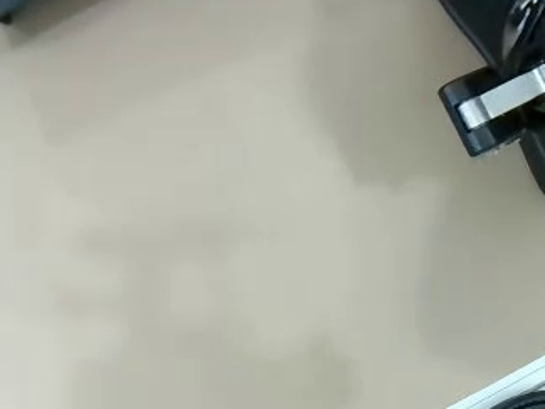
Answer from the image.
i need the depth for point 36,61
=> 337 mm
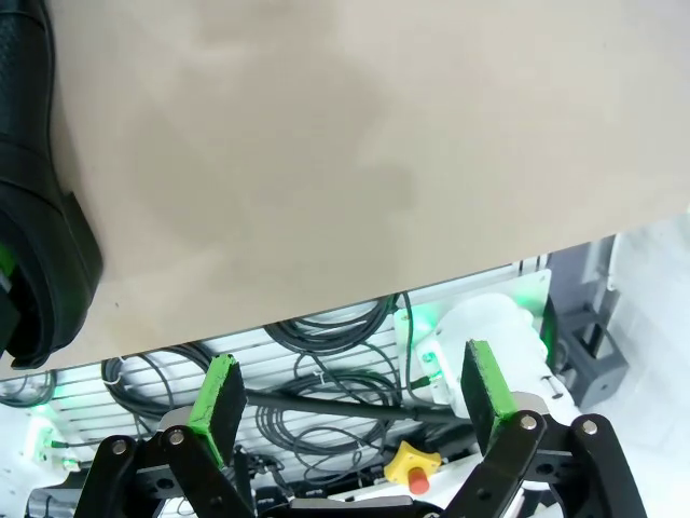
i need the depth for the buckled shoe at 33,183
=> 164 mm
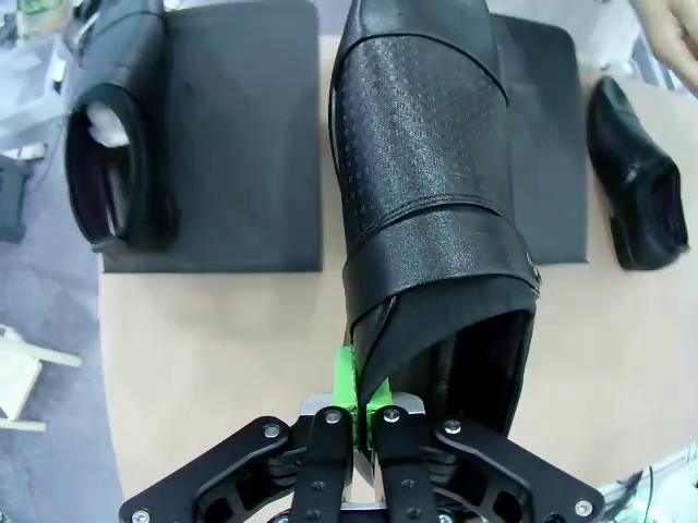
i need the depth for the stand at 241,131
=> 321 mm
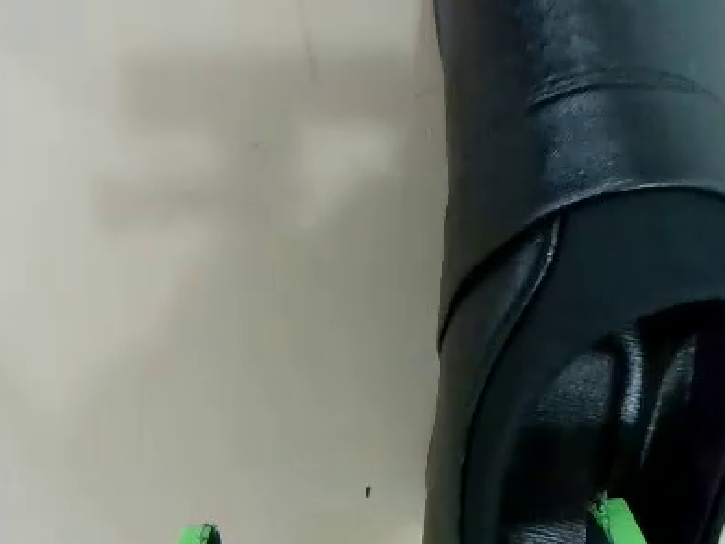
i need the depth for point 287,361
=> 195 mm
